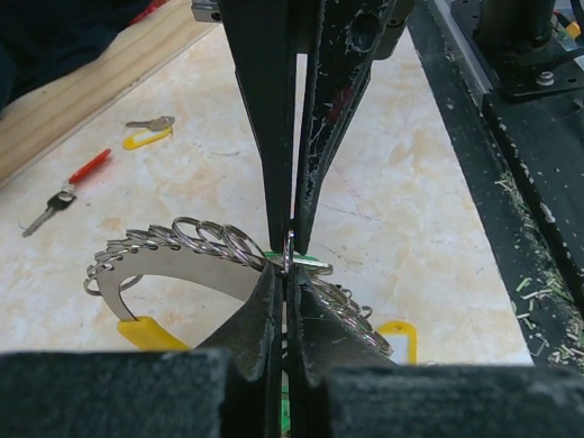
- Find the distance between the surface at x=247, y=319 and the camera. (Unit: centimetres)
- I'd estimate 9.8 cm.
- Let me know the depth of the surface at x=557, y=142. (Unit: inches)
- The surface at x=557, y=142 sits about 13.1 in away.
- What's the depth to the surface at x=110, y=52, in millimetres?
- 457 mm.
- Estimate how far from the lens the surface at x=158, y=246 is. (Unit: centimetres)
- Looks like 14.7 cm.
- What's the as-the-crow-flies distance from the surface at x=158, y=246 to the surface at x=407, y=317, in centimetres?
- Around 16.5 cm.
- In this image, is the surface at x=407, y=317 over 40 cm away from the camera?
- No.
